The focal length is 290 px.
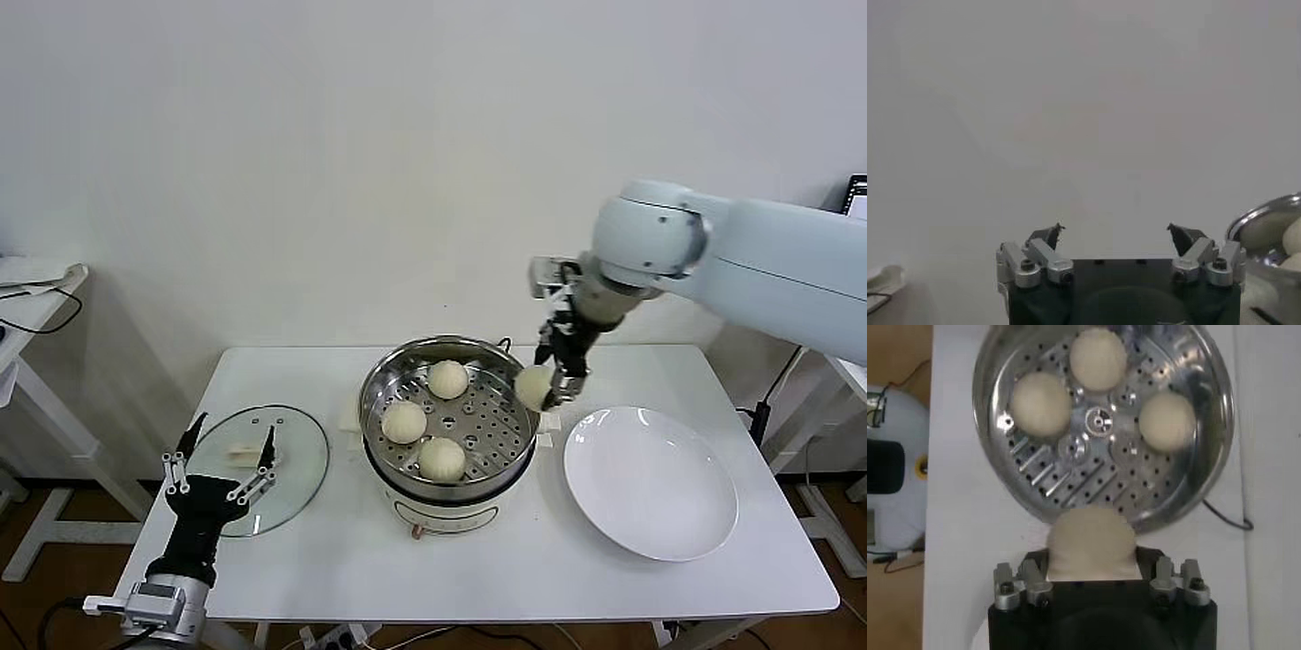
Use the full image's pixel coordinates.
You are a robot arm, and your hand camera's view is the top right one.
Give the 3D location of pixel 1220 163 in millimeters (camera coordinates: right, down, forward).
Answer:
(302, 1, 623)

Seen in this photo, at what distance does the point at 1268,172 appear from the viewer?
0.618m

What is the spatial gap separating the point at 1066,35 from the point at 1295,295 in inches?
23.50

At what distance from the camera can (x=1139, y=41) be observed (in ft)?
2.045

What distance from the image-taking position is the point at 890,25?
0.658 metres

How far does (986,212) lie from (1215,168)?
20.48 inches

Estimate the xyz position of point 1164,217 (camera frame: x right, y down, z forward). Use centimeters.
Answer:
(18.0, 12.3, 63.9)

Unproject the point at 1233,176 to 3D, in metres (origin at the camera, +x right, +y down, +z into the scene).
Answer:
(0.331, 0.030, 0.623)

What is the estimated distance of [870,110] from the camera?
26.40 inches

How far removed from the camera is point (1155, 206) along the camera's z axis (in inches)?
25.14

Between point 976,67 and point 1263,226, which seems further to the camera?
point 976,67

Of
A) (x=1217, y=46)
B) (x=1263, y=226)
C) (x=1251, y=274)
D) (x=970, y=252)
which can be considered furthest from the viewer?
(x=970, y=252)

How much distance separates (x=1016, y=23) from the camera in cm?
64.0

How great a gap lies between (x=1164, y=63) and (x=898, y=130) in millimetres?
608

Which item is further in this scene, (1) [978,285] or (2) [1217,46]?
(1) [978,285]

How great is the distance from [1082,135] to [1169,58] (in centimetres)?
25.2

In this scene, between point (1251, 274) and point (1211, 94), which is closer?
point (1251, 274)

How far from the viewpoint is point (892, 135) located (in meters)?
0.670

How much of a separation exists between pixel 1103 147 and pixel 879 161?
1.664 ft

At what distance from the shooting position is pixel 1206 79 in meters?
0.616

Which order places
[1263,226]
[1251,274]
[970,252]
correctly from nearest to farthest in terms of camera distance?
1. [1251,274]
2. [1263,226]
3. [970,252]

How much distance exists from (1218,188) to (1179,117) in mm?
179

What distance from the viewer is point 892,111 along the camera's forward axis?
0.667 m
